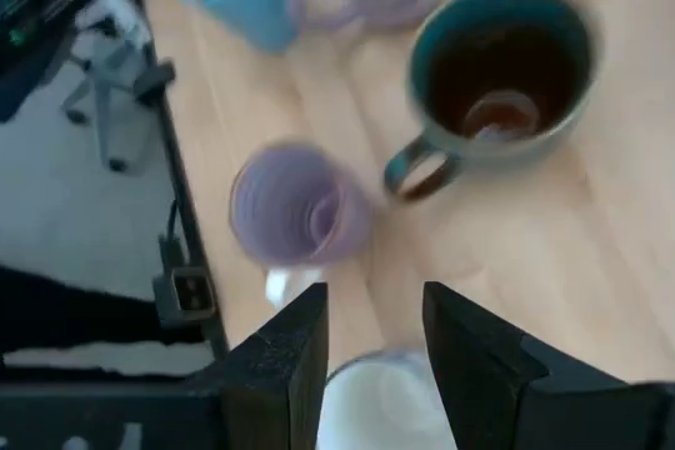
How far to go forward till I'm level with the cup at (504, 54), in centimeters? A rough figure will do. 20 centimeters
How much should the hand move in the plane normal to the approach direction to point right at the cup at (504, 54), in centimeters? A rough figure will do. right 10 centimeters, up 7 centimeters
